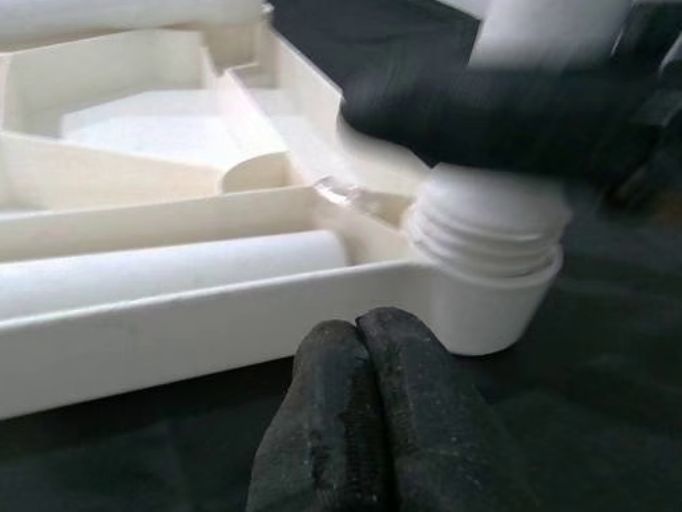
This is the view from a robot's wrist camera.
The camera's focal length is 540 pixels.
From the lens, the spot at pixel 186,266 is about 17.4 centimetres away.
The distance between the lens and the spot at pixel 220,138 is 31.1 centimetres.
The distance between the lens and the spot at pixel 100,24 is 34.2 centimetres.
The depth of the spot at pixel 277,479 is 6.1 centimetres.
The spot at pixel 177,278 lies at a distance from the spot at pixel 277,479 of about 11.9 centimetres.
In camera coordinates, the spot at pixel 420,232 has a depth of 18.3 centimetres.
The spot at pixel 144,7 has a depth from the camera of 34.9 centimetres.
